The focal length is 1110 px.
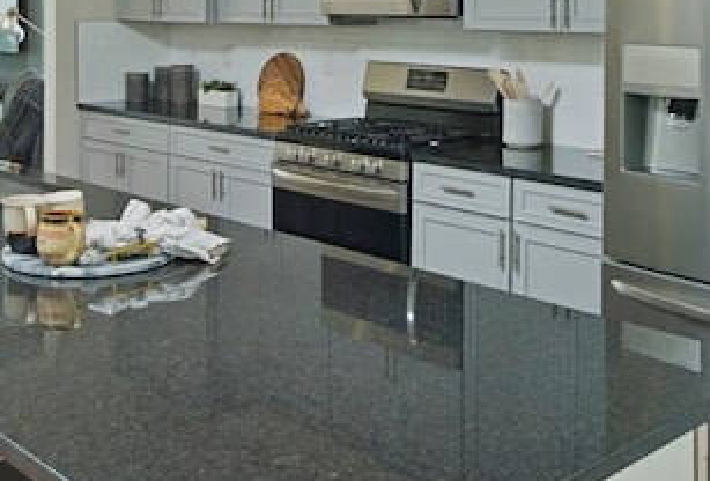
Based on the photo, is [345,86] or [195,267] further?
[345,86]

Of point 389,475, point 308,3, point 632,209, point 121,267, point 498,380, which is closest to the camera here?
point 389,475

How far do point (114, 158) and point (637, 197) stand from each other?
3.17 m

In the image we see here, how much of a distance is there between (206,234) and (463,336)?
67 centimetres

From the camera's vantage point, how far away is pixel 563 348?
1777 millimetres

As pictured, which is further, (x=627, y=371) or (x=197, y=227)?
(x=197, y=227)

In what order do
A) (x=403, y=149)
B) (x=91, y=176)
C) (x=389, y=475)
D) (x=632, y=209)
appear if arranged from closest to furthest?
(x=389, y=475) → (x=632, y=209) → (x=403, y=149) → (x=91, y=176)

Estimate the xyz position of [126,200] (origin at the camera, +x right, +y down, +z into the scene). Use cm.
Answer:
(-61, -11, 288)

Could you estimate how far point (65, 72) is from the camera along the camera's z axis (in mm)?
5747

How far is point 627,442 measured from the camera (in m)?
1.41

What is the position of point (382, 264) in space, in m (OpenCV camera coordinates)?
(0.05, 0.05, 2.29)

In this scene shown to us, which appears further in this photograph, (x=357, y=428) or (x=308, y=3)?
(x=308, y=3)

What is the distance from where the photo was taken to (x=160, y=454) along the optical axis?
51.6 inches

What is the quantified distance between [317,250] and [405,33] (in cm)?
266

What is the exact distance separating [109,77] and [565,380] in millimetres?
4719

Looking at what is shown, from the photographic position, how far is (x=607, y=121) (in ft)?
10.9

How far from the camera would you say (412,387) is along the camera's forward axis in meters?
1.57

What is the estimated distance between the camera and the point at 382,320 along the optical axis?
74.5 inches

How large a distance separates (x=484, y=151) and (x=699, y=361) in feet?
8.07

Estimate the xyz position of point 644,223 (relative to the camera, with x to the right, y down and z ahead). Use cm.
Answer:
(82, -5, 325)

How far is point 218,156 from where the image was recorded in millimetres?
4993

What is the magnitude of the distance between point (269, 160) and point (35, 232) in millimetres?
2640

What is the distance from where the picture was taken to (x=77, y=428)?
138 centimetres
